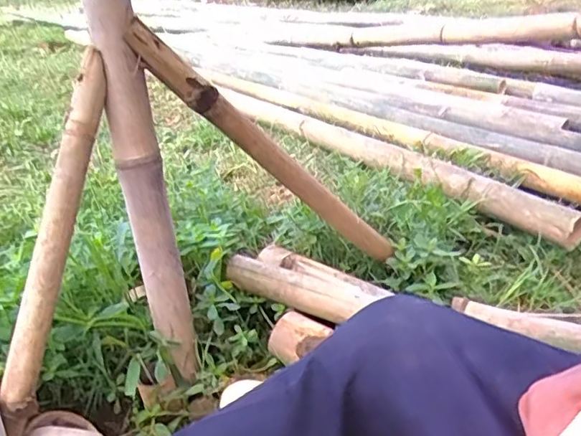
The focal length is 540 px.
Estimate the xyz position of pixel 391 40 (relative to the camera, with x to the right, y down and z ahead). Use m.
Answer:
(0.393, -0.688, 2.109)

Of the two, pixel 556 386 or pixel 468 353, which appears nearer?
pixel 556 386

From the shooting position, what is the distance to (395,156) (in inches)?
49.45

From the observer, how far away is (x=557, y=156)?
122.3cm

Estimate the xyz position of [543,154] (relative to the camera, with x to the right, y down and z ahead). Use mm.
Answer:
(576, -145, 1240)

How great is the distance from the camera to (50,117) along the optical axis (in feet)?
6.033

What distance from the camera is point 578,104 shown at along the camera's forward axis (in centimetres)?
147.4

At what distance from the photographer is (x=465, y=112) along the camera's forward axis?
148.3 cm

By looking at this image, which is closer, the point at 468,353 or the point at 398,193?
the point at 468,353

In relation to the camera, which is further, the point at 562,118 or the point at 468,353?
the point at 562,118

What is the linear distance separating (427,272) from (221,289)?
346mm

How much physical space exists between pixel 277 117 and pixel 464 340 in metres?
1.199

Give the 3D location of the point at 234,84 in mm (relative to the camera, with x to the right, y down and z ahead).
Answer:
(-189, -454, 1846)

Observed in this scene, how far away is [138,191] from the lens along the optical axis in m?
0.705

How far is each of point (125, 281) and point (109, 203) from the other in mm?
454

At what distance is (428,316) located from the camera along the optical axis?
47.7 centimetres

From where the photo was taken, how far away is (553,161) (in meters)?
1.214

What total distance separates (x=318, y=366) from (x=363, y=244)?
1.467 feet

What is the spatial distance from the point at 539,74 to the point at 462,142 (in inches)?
26.74

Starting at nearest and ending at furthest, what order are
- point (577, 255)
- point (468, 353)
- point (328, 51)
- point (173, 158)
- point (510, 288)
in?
point (468, 353), point (510, 288), point (577, 255), point (173, 158), point (328, 51)

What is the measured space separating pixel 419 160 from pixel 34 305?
0.856m

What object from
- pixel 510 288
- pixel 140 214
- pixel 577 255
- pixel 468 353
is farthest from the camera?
pixel 577 255

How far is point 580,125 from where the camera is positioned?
1385 millimetres
